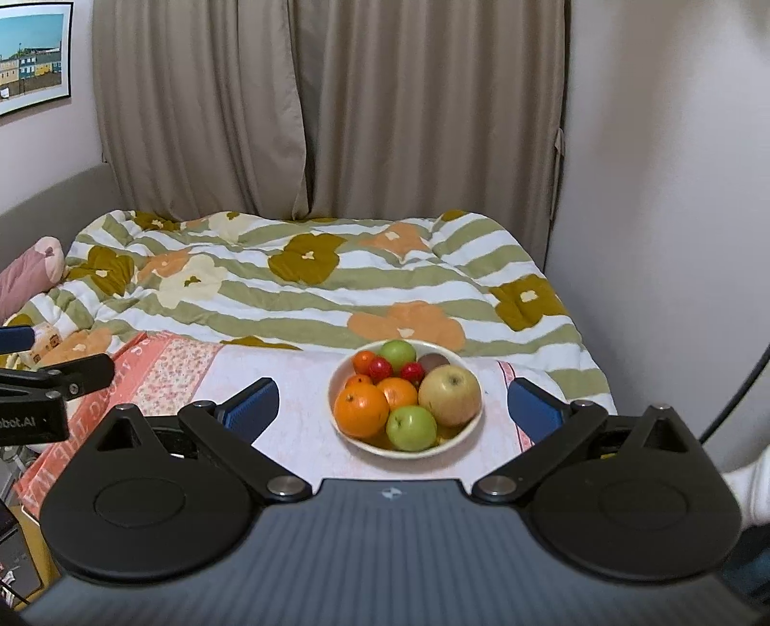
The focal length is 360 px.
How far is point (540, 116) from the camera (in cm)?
121.4
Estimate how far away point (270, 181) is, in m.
1.33
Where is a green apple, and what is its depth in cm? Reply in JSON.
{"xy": [397, 350], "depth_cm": 47.4}
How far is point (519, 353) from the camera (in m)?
0.79
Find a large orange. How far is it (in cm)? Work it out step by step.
Position in the image: (362, 409)
Edges: (336, 422), (386, 399)
Size in the image = √((386 − 336)² + (422 − 399)²) = 55 px
Real size ≈ 6.0 cm
Depth = focal length × real size ÷ size in the image = 360 × 6.0 ÷ 55 = 39.3 cm
